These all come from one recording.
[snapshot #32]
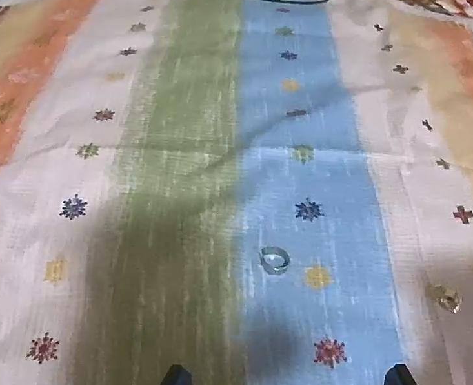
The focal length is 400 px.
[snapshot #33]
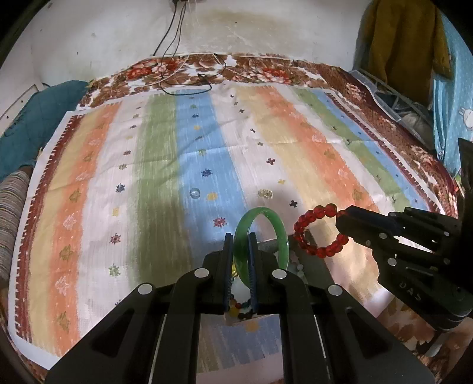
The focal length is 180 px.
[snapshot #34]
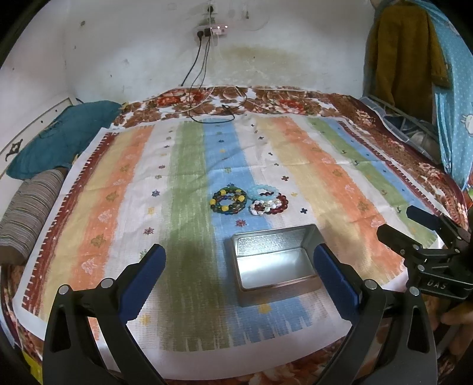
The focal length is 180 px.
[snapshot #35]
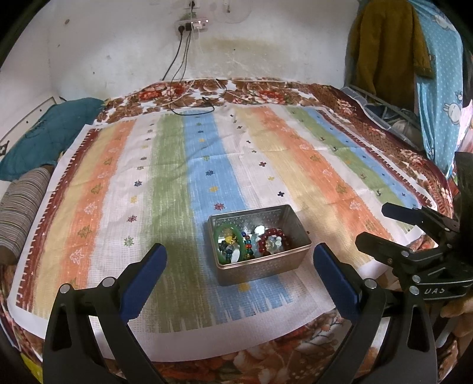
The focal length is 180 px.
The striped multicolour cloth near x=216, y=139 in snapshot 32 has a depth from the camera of 14.1 inches.
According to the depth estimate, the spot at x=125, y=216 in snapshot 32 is 11.7 inches from the camera.
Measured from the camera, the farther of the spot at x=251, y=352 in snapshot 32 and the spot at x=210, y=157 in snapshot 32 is the spot at x=210, y=157 in snapshot 32.
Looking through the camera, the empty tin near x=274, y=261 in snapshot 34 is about 11.8 inches away.
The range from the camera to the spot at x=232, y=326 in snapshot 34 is 8.3 inches.
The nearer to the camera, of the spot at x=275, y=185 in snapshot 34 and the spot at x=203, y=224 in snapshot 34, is the spot at x=203, y=224 in snapshot 34.
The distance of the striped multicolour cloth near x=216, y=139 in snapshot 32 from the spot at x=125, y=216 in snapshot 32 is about 4.3 inches.
